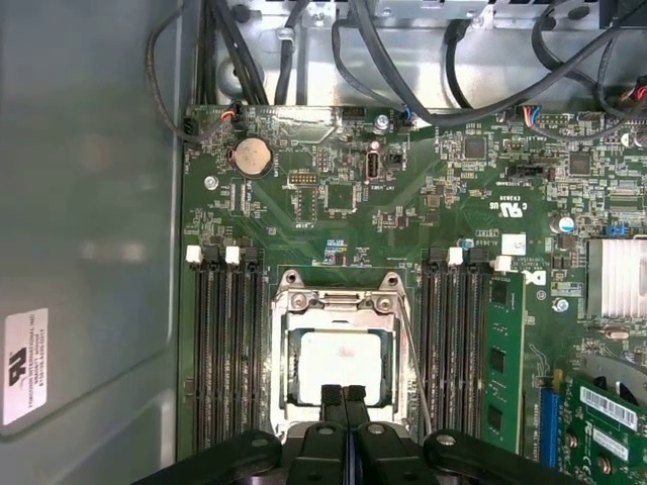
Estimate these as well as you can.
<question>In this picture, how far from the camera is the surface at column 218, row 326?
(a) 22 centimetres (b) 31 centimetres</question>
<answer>a</answer>
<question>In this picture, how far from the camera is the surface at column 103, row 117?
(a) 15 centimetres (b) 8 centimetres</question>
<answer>a</answer>
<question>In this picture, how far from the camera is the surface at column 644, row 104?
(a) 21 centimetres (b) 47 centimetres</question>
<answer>a</answer>
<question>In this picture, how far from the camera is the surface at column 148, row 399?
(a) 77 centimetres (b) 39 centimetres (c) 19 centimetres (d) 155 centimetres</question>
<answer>c</answer>
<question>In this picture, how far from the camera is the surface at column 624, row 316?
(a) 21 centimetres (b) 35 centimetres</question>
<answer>a</answer>
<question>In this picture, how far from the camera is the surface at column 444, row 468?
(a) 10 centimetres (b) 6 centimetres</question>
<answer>a</answer>
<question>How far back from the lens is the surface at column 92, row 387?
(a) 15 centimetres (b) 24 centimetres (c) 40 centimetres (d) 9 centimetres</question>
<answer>a</answer>
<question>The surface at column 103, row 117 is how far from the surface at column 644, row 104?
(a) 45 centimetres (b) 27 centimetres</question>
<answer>b</answer>
